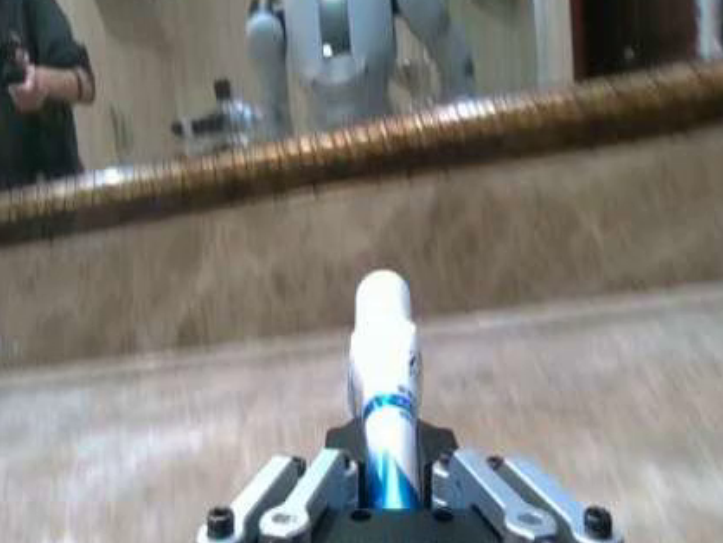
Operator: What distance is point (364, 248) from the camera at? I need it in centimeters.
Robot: 64.5 cm
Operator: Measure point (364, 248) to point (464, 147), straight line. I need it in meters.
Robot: 0.140 m
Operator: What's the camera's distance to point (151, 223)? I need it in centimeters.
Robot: 67.9 cm
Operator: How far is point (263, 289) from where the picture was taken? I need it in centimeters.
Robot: 66.8 cm
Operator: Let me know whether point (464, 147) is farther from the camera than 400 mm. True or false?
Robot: true
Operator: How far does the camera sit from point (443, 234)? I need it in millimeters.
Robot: 629 mm
